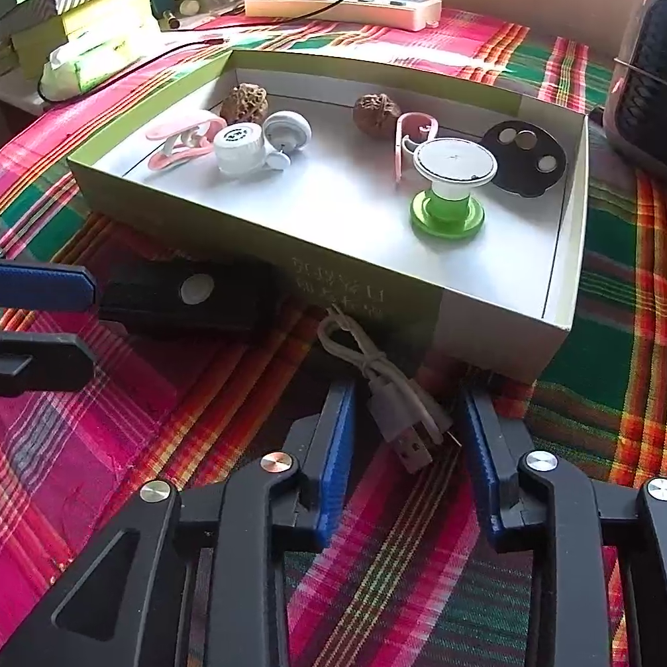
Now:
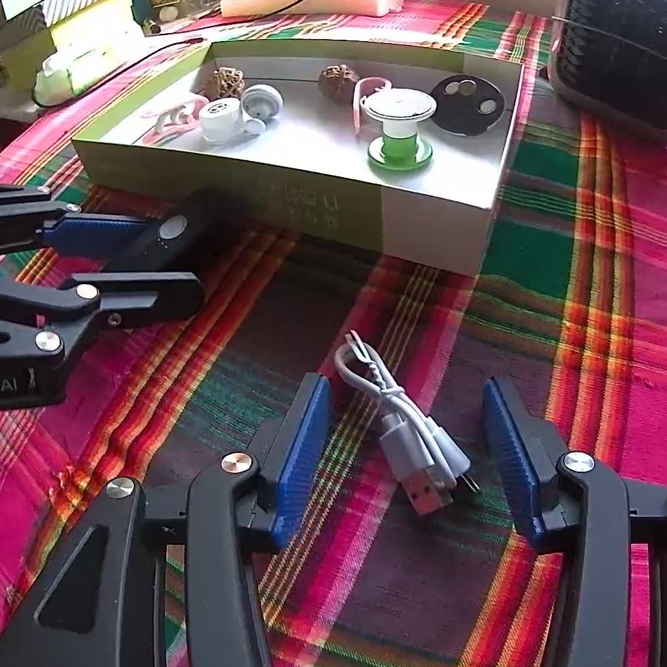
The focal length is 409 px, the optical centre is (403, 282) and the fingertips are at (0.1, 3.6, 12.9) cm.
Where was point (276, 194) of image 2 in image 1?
[308, 273]
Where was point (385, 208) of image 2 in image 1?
[442, 314]
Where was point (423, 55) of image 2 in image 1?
[473, 91]
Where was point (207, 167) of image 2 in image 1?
[222, 224]
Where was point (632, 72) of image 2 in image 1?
out of view
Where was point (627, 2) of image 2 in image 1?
out of view
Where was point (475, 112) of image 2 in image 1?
[532, 169]
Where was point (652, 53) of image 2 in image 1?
out of view
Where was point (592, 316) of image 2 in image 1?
[647, 429]
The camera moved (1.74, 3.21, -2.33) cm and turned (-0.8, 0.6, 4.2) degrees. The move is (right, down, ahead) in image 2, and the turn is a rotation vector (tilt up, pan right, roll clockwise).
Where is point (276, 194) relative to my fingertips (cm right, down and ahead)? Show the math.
Same point in image 1: (308, 273)
Lens distortion: small
Corrected for the turn = (308, 273) rotated by (0.8, -0.6, -4.2) degrees = (303, 274)
Disparity in y = 274 - 194 = 80 px
Pixels from centre = 274 - 282 = -8 px
Depth = (focal length * move down - pixels from centre * move ahead) / disparity = (409 * 3.21 - (-8) * (-2.33)) / 80 = (1312.89 - 18.64) / 80 = 1294.25 / 80 = 16.2 cm
Right of the camera ~ -5.3 cm
Down from the camera ~ -3.6 cm
Offset = (right, down, depth) - fingertips = (-5.3, -3.6, 16.2) - (0.1, 3.6, 12.9) = (-5.4, -7.2, 3.3) cm
Between the fingers? no
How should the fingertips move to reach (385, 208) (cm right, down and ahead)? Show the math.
Same point in image 1: (442, 314)
Lens distortion: small
Corrected for the turn = (442, 314) rotated by (0.8, -0.6, -4.2) degrees = (440, 305)
Disparity in y = 305 - 208 = 97 px
Pixels from centre = 305 - 282 = 23 px
Depth = (focal length * move down - pixels from centre * move ahead) / disparity = (409 * 3.21 - 23 * (-2.33)) / 97 = (1312.89 - (-53.59)) / 97 = 1366.48 / 97 = 14.1 cm
Right of the camera = (x - centre x) * depth / focal length = (385 - 403) * 14.1 / 409 = -0.6 cm
Down from the camera = (y - centre y) * depth / focal length = (208 - 282) * 14.1 / 409 = -2.6 cm
Offset = (right, down, depth) - fingertips = (-0.6, -2.6, 14.1) - (0.1, 3.6, 12.9) = (-0.7, -6.2, 1.2) cm
Between the fingers? no
